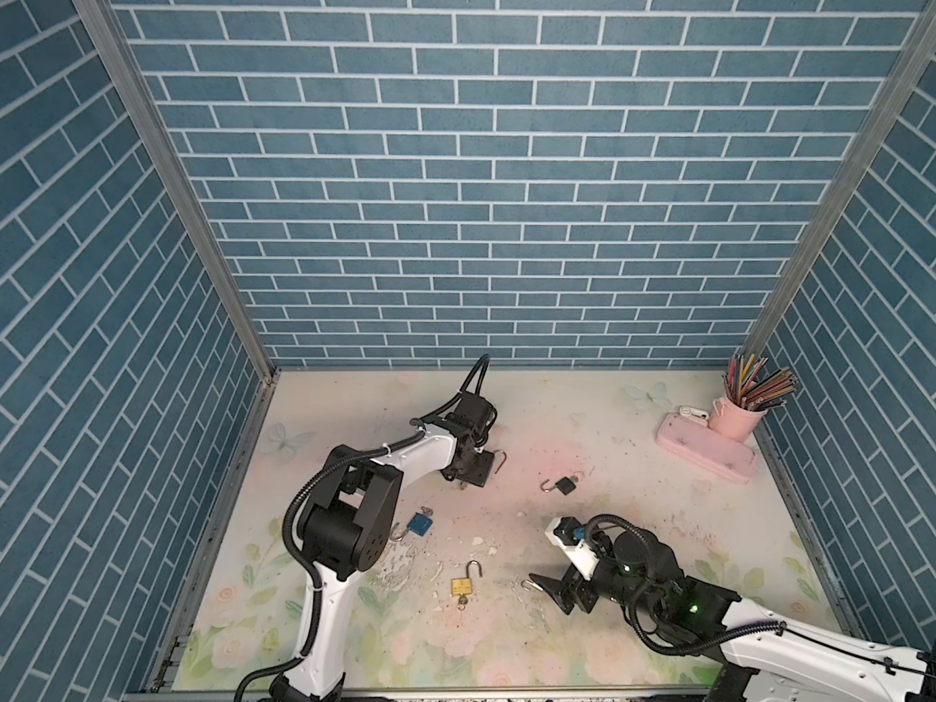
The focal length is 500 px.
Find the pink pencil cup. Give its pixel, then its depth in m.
(740, 425), 1.058 m
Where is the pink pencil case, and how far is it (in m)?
(696, 442), 1.076 m
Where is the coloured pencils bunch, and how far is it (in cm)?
(748, 381), 106.0 cm
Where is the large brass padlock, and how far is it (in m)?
(460, 586), 0.886 m
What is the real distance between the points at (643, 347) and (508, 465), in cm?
46.8
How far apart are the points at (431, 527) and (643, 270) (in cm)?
69.3
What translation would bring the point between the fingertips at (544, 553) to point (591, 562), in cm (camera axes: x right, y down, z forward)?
5.6, -1.4, -9.3
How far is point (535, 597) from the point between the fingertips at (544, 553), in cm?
12.4
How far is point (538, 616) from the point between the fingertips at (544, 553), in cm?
13.4
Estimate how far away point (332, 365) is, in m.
1.271
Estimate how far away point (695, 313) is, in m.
1.147
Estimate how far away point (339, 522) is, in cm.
57.8
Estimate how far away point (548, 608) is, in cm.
86.8
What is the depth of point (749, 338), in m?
1.208
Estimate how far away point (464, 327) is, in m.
1.176
